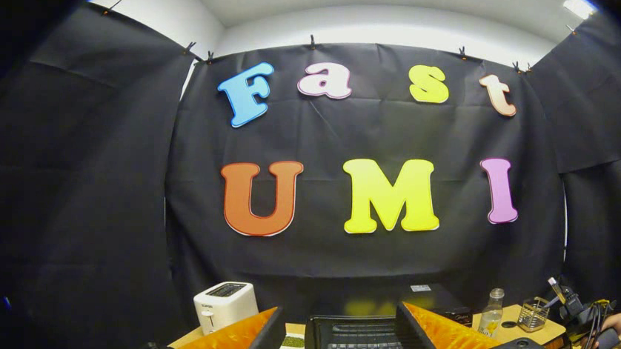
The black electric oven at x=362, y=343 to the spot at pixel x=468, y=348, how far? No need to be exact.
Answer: 50 centimeters
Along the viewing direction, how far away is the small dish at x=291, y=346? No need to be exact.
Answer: 45 centimeters
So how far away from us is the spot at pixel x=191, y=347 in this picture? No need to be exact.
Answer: 7 centimeters
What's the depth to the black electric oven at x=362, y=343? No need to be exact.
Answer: 40 centimeters
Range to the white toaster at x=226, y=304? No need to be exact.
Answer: 46 centimeters
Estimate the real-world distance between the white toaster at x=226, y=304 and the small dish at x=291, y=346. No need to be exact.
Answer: 21 centimeters
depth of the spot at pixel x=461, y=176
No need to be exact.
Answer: 74 centimeters
